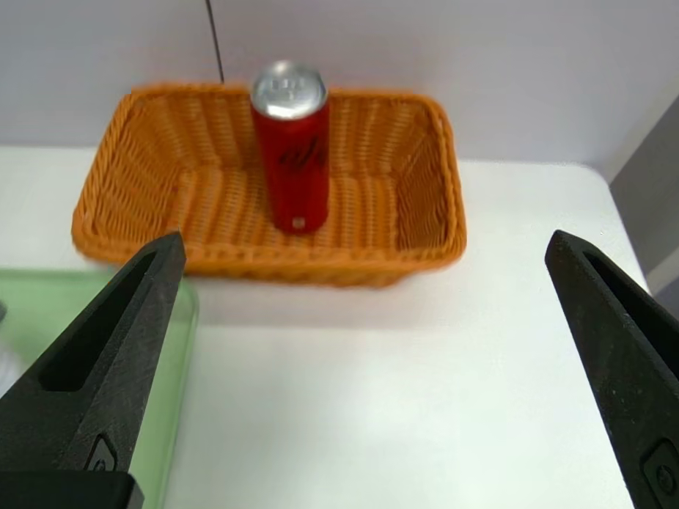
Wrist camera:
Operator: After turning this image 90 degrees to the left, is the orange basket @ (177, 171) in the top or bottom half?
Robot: Bottom.
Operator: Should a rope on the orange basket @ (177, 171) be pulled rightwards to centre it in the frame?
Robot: Yes.
